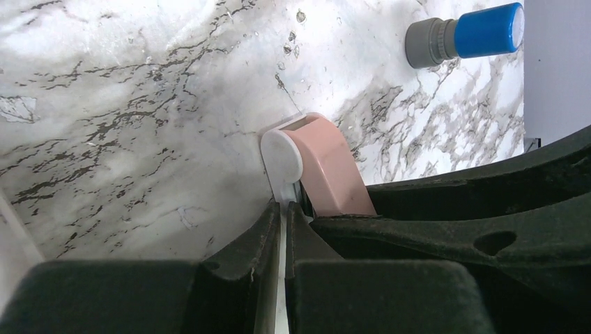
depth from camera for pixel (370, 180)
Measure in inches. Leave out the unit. 8.1
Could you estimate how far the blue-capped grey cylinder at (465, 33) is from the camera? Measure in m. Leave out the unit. 0.185
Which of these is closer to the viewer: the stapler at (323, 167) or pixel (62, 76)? pixel (62, 76)
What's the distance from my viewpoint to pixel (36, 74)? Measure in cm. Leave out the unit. 8.9
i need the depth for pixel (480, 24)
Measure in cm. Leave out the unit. 17.9
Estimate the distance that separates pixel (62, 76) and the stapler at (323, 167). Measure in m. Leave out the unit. 0.094
